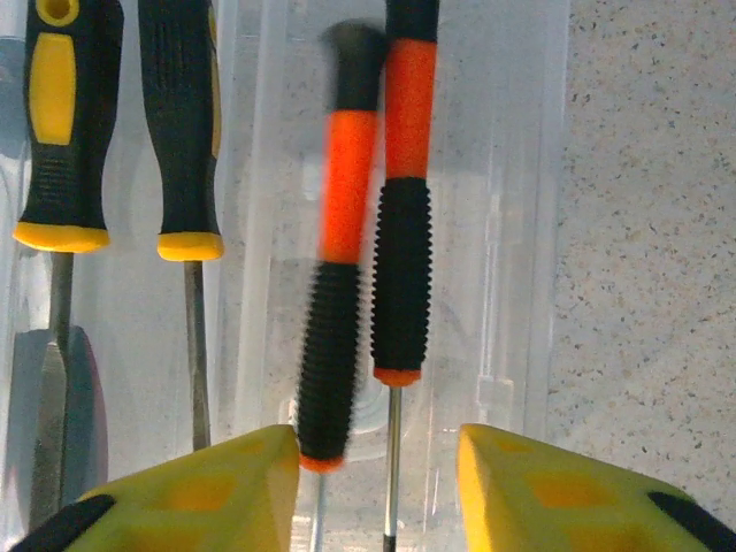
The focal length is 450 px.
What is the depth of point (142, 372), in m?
0.212
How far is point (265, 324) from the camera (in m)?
0.216
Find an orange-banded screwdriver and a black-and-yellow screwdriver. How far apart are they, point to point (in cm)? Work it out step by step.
Orange-banded screwdriver: at (403, 269), depth ≈ 9.9 cm
Black-and-yellow screwdriver: at (177, 28), depth ≈ 9.2 cm
Difference in the image plane ≈ 6.9 cm
Depth difference = 9.9 - 9.2 = 0.7 cm
Straight-line distance = √(difference in the image plane² + depth difference²) = √(6.9² + 0.7²) = 6.9 cm
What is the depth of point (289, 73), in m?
0.217
